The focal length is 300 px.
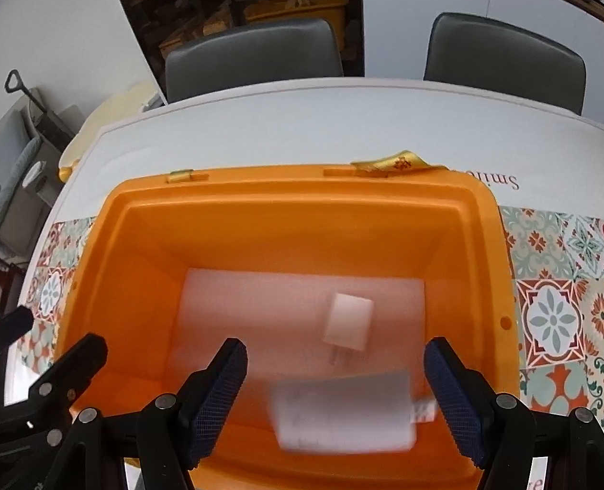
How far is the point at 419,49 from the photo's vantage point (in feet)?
2.432

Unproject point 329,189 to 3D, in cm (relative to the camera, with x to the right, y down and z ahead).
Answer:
(1.7, -3.5, 18.3)

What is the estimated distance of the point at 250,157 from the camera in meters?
0.414

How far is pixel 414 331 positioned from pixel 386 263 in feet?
0.225

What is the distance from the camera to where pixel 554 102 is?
399 millimetres

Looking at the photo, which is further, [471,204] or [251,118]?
[251,118]

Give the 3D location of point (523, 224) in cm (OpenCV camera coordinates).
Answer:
(27.1, -3.0, 29.0)

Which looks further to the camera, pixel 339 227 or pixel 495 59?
pixel 495 59

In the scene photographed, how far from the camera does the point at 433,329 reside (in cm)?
22.0

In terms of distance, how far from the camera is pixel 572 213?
0.925ft

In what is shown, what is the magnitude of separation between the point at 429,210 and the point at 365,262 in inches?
3.48

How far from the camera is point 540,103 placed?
40.6 centimetres

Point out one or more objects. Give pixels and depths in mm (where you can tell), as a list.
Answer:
- white battery holder (342, 411)
- orange bin (488, 232): 142 mm
- white plug adapter (349, 321): 240 mm

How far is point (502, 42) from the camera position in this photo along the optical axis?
0.369 metres

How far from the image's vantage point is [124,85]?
130.9 centimetres

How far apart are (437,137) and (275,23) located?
0.391 metres

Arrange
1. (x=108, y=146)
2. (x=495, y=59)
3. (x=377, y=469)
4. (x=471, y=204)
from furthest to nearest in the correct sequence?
(x=108, y=146), (x=495, y=59), (x=471, y=204), (x=377, y=469)

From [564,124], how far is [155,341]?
74.8cm
